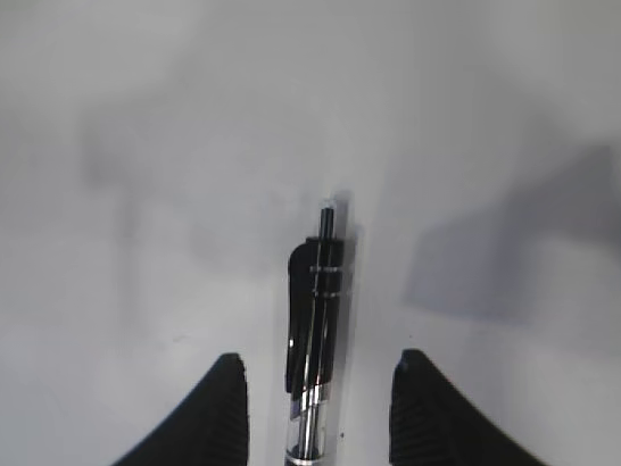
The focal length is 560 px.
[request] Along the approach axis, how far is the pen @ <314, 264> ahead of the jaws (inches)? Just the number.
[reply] 1.8
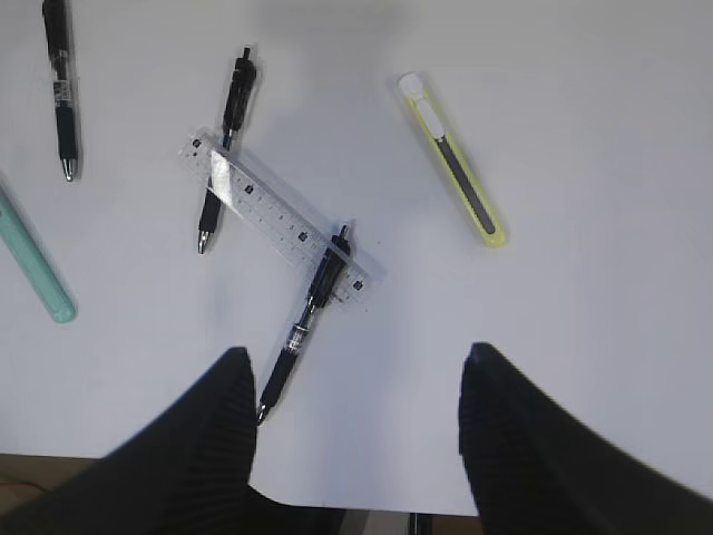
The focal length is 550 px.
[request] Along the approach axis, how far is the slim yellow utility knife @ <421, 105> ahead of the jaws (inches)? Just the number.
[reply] 10.4
